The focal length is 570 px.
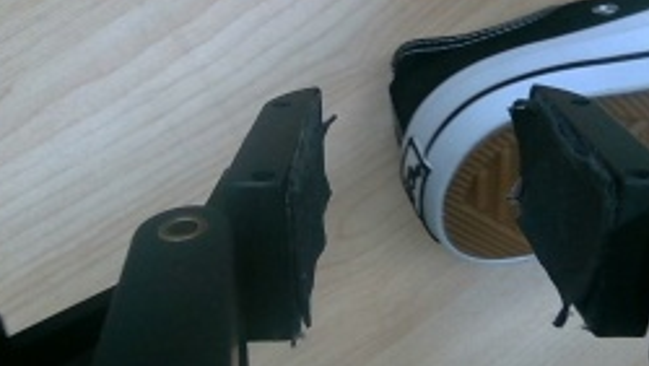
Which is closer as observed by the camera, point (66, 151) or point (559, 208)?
point (559, 208)

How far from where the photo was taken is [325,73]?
0.236 meters

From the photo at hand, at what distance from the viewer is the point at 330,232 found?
228 millimetres

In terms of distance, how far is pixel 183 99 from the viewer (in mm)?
240

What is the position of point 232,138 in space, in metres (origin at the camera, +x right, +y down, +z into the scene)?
(-0.037, -0.018, 0.236)

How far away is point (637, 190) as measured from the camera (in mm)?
73

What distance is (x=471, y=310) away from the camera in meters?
0.220

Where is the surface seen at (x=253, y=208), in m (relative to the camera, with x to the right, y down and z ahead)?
(-0.010, 0.004, 0.082)

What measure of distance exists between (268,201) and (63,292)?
18.5 centimetres

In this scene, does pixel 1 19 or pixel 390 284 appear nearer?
pixel 390 284

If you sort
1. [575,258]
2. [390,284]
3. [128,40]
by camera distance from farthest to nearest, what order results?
[128,40] → [390,284] → [575,258]

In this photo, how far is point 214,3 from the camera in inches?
9.61

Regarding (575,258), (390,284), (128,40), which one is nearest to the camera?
(575,258)

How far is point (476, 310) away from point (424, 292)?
0.022 metres

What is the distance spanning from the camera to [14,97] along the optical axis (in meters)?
0.247

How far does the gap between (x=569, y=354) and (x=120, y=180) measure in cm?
19.2

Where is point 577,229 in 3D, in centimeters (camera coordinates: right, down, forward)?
(4.0, 0.7, 8.5)

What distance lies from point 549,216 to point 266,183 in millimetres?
51

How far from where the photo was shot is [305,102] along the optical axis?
4.32 inches

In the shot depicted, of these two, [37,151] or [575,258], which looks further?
[37,151]

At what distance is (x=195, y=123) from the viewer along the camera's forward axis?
23.9 centimetres

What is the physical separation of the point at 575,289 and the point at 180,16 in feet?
0.680
